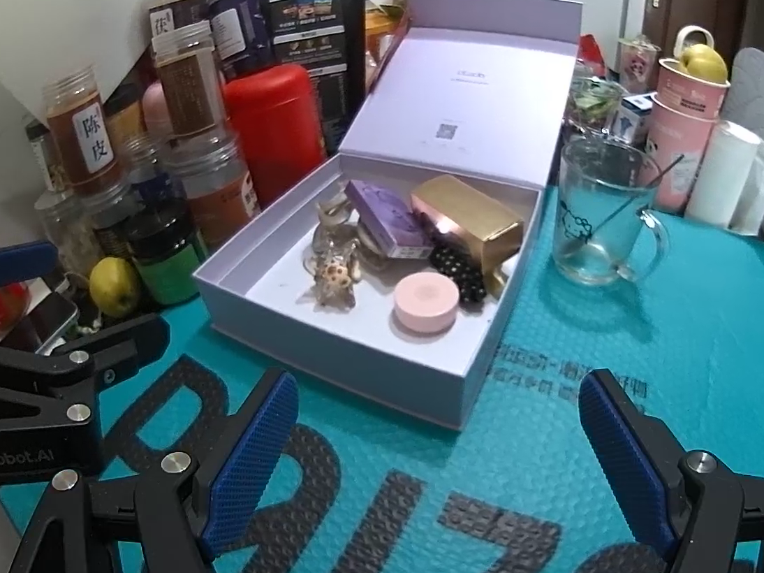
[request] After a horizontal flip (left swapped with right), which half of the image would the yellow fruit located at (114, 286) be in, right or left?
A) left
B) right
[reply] B) right
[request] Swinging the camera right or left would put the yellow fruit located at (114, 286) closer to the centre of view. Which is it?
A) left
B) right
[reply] A) left
